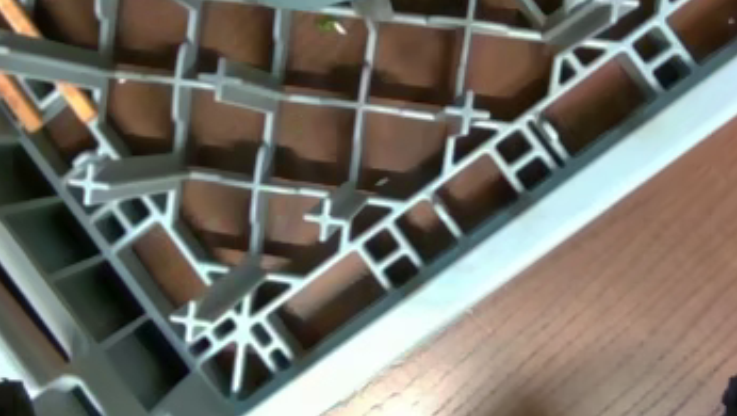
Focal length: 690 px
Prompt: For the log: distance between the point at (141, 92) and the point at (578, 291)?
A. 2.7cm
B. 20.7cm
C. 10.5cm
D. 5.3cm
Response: B

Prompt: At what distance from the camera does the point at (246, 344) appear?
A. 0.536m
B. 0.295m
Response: B

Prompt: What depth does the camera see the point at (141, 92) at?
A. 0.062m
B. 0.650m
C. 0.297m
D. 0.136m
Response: C

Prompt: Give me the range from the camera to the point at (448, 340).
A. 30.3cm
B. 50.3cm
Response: A

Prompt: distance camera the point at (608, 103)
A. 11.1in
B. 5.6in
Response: A

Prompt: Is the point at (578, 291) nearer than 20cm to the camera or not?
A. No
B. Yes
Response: A

